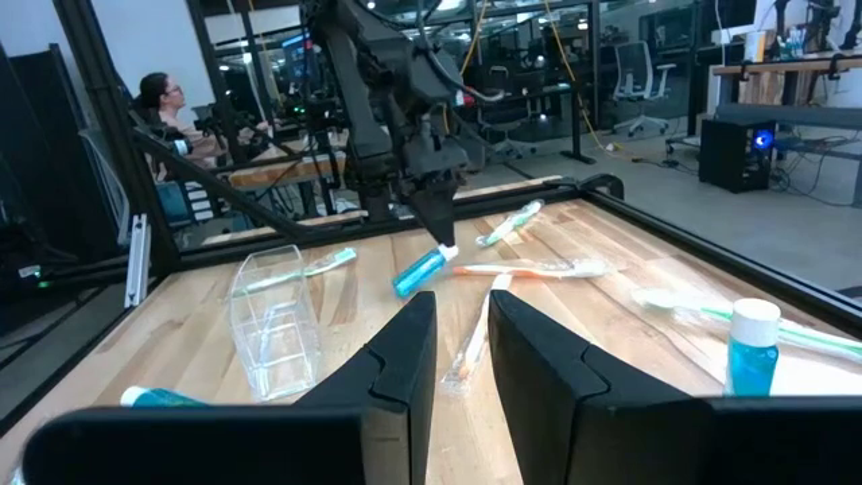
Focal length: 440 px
To be level with the toothbrush at x=800, y=336, the gripper must still advance 20.5 cm.
Straight-line range from the fingertips to the white cap at x=756, y=317: 21.9 cm.
Aiming the tool tip at the bottle at x=752, y=350 without moving forward requires 17.2 cm right and 9.0 cm down.
To bring the tool in line with the toothbrush at x=800, y=336, nudge it right.
